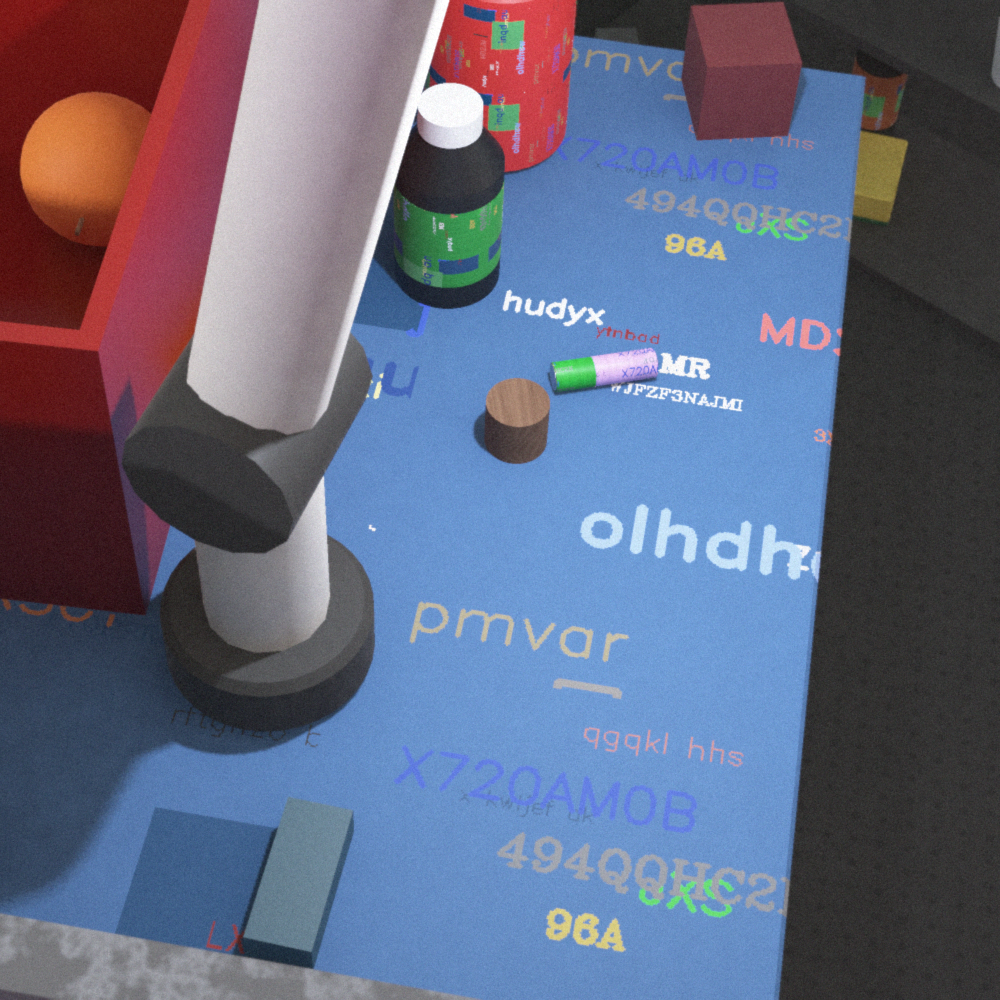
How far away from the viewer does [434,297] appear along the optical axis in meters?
0.987

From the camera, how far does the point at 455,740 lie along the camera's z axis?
84.2cm

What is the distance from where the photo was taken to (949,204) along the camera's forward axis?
2.271 m

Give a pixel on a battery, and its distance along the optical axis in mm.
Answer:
(603,369), 955 mm

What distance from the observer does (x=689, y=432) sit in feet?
3.116

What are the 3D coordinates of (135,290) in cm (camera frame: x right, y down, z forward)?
(-14.2, -8.2, 78.8)

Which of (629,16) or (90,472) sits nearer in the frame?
(90,472)

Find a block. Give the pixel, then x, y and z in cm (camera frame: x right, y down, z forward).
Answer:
(299, 883), at (-7.7, 14.8, 78.0)

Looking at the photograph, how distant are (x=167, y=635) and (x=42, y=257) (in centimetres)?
26.0

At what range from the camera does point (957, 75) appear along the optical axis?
1.986m

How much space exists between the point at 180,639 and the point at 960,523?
132.1cm

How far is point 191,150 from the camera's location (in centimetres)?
86.1

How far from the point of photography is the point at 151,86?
1022mm

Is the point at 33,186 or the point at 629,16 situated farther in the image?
the point at 629,16

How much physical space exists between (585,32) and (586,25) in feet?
0.044

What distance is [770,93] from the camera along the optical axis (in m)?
1.055

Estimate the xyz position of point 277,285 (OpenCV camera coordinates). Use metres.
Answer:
(-0.071, -0.068, 0.644)

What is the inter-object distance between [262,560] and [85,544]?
0.103 metres
